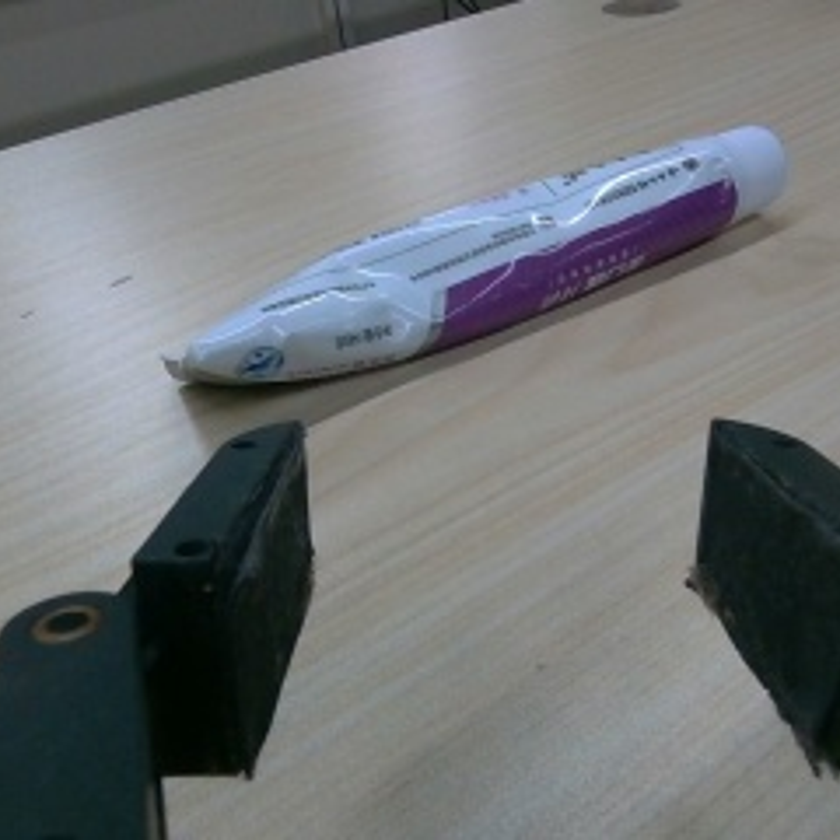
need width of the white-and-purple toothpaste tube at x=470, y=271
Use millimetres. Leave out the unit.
35
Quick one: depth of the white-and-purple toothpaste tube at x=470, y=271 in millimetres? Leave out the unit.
206
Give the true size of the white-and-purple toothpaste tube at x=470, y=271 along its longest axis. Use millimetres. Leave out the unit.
192
